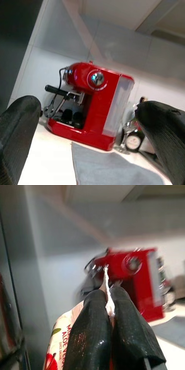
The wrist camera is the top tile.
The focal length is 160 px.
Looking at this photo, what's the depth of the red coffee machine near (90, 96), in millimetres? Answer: ~580 millimetres
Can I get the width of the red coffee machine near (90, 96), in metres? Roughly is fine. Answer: ~0.32 metres
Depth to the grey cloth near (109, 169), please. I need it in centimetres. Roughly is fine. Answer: ~35 centimetres
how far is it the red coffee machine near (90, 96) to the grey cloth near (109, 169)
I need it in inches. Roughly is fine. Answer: ~11 inches
